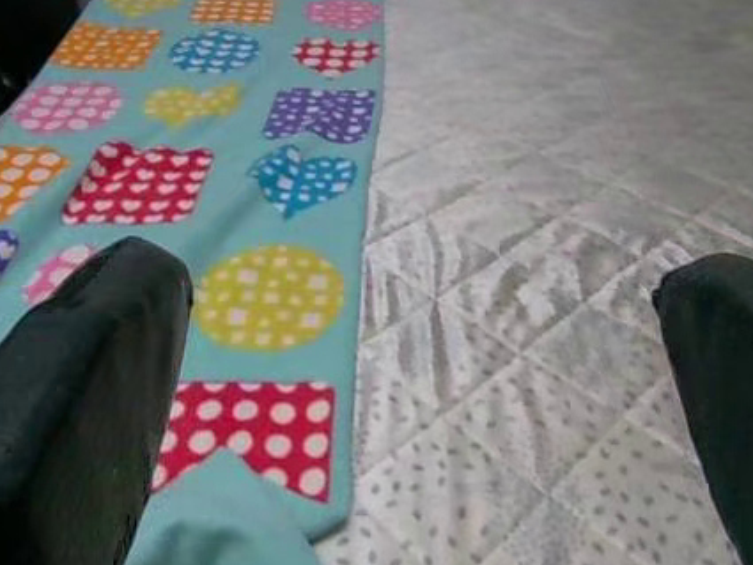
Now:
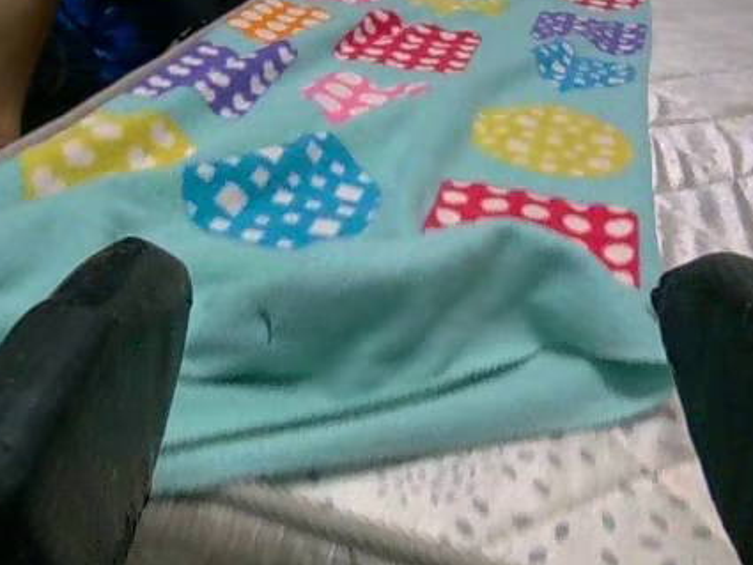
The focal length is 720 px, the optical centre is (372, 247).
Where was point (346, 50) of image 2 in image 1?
[75, 209]
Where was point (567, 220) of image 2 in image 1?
[274, 412]
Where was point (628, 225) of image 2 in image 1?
[326, 407]
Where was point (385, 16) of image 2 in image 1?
[114, 151]
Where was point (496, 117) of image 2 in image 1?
[219, 278]
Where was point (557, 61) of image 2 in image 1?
[283, 175]
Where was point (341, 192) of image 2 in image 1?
hidden
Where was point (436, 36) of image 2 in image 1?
[168, 164]
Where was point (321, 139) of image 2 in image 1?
hidden
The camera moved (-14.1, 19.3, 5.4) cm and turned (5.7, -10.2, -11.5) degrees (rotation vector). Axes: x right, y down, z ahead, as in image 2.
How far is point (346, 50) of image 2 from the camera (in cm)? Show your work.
In image 1: (75, 209)
Lens distortion: small
With the camera's turn undone = (75, 209) rotated by (-5.7, 10.2, 11.5) degrees = (222, 238)
Parallax in y = 238 - 50 = 188 px
Pixels from centre = 238 - 247 = -9 px
Depth = (focal length * move down - pixels from centre * move ahead) / parallax = (720 * 19.3 - (-9) * 5.4) / 188 = (13896 - (-48.6)) / 188 = 13944.6 / 188 = 74.2 cm
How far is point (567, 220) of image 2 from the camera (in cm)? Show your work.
In image 1: (274, 412)
Lens distortion: small
With the camera's turn undone = (274, 412) rotated by (-5.7, 10.2, 11.5) degrees = (363, 476)
Parallax in y = 476 - 220 = 256 px
Pixels from centre = 476 - 247 = 229 px
Depth = (focal length * move down - pixels from centre * move ahead) / parallax = (720 * 19.3 - 229 * 5.4) / 256 = (13896 - 1236.6) / 256 = 12659.4 / 256 = 49.5 cm
